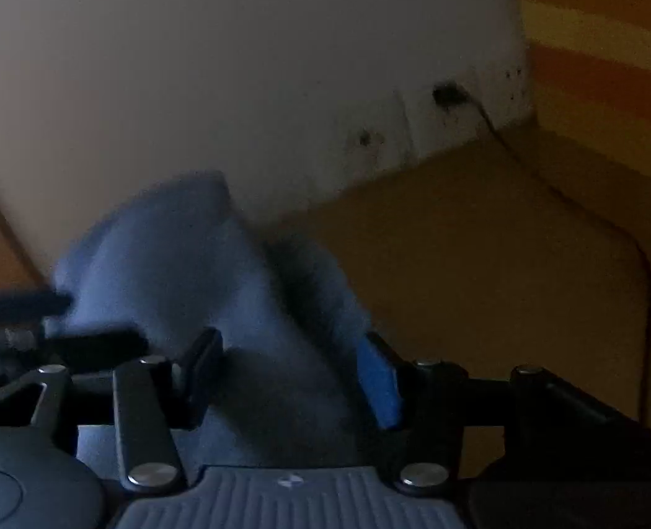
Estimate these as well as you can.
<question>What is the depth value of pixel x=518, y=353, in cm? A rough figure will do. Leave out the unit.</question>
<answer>27</answer>
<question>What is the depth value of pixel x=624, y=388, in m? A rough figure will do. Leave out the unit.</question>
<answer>0.22</answer>
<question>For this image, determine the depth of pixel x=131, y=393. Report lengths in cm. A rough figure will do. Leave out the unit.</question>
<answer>8</answer>
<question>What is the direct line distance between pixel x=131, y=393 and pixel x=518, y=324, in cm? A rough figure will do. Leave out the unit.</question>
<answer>26</answer>
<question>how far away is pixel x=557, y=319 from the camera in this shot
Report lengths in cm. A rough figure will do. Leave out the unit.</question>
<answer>28</answer>
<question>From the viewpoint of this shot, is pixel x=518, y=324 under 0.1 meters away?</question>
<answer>No</answer>
